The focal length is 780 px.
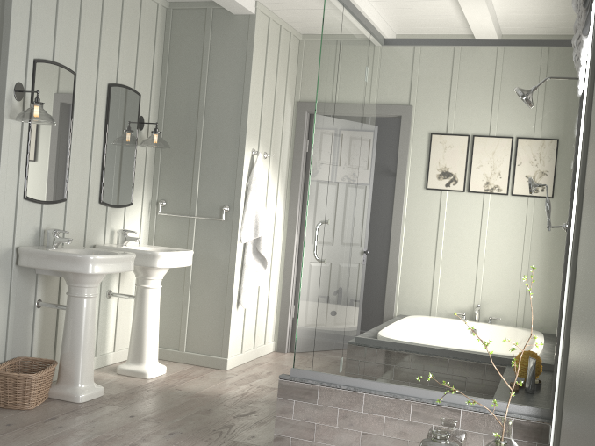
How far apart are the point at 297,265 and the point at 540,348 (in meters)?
3.62

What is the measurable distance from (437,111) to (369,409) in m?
1.39

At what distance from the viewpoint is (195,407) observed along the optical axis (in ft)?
15.5

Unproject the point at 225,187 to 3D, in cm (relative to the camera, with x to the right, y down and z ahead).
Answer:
(-54, -27, 587)

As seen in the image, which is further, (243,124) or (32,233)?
(243,124)

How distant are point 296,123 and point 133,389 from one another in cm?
282

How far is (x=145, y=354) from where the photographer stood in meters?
5.40

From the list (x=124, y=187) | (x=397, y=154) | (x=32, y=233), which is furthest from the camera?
(x=124, y=187)

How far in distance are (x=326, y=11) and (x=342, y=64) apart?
0.88 feet

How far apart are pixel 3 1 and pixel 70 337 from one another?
1996 millimetres

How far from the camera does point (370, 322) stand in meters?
3.60

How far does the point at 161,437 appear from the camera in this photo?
4.07 meters

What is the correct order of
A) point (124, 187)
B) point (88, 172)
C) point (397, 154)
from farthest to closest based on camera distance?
1. point (124, 187)
2. point (88, 172)
3. point (397, 154)

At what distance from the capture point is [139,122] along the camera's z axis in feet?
19.0

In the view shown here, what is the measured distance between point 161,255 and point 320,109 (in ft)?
6.46

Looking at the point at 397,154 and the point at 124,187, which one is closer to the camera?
the point at 397,154

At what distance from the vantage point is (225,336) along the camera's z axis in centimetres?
586

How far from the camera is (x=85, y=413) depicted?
4368 millimetres

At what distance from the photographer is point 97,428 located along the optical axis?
13.5 ft

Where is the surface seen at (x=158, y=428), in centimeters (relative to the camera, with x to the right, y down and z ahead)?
(-77, 113, 423)

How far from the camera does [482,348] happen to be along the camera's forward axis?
344 cm

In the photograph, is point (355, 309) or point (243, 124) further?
point (243, 124)

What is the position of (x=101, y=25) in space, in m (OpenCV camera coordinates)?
(-1.32, -1.34, 5.22)
